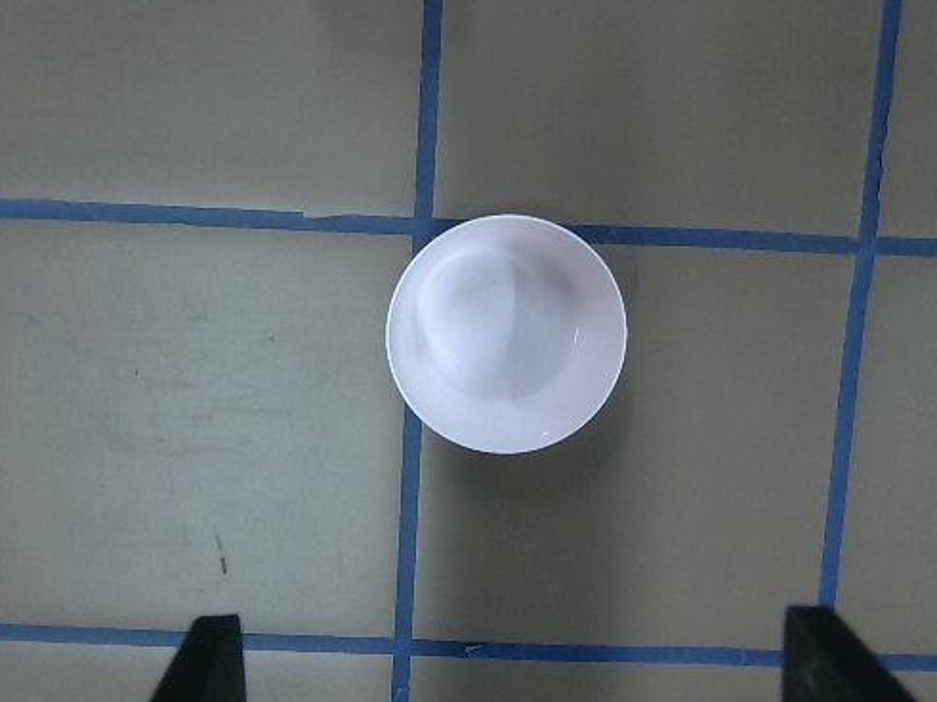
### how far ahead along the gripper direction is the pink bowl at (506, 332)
32.2 centimeters

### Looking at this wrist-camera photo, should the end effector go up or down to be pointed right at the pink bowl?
up

